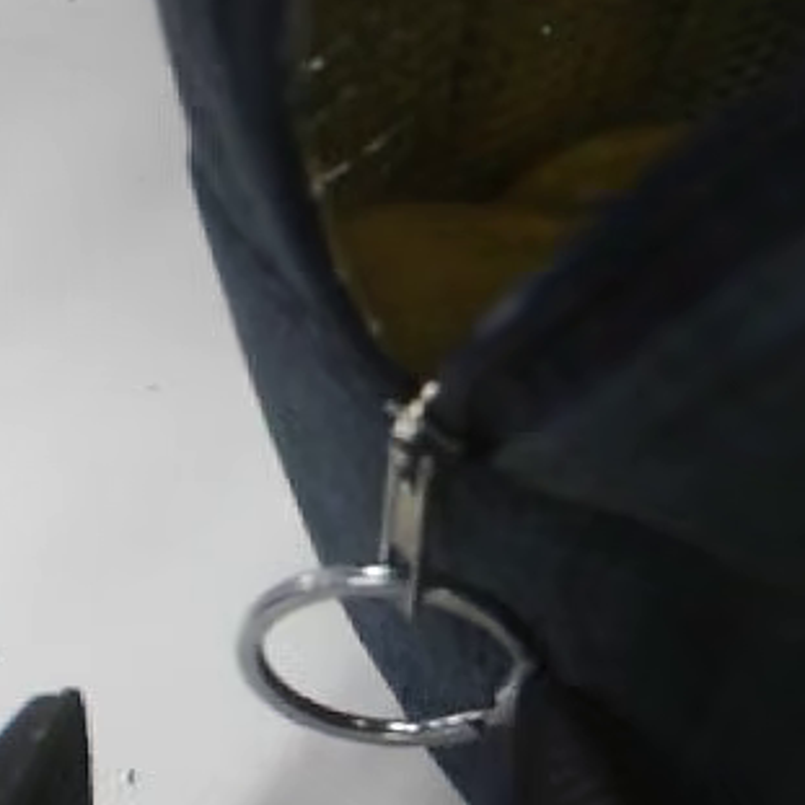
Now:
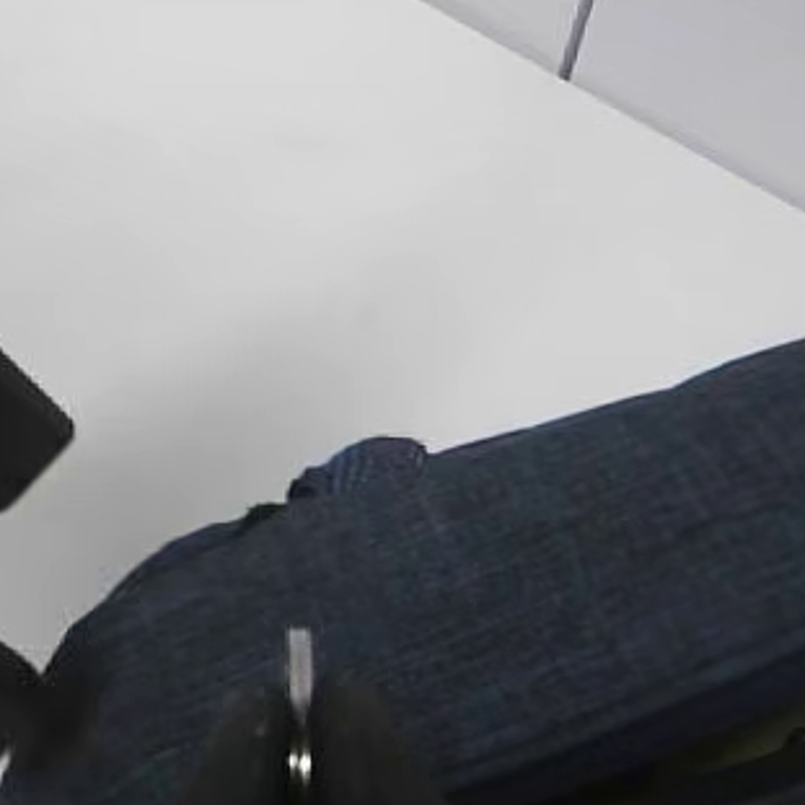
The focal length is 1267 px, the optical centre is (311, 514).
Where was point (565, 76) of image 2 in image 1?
out of view
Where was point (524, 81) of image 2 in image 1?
out of view
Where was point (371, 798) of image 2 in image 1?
on the gripper
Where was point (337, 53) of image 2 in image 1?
out of view
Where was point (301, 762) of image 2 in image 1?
on the gripper
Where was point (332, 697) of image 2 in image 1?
on the gripper
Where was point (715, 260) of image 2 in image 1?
out of view
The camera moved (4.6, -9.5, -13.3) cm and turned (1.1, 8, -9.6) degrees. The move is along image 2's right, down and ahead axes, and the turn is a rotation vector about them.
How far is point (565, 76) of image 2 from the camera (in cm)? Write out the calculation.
Same point in image 1: out of view, so can't triangulate
Estimated depth ≈ 59.8 cm
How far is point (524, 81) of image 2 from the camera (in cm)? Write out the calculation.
Same point in image 1: out of view, so can't triangulate
Estimated depth ≈ 57.9 cm
